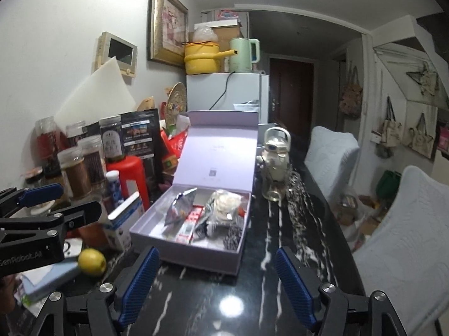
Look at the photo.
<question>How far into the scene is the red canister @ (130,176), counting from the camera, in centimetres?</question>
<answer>About 43.7 centimetres.</answer>
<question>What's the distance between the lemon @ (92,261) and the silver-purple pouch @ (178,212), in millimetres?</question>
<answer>About 216 millimetres.</answer>
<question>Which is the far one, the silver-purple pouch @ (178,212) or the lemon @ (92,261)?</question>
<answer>The silver-purple pouch.</answer>
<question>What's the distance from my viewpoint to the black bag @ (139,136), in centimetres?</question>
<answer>About 51.4 centimetres.</answer>
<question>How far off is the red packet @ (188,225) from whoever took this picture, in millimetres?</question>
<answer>About 440 millimetres.</answer>
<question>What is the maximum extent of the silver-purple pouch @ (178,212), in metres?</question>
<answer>About 0.096 metres.</answer>
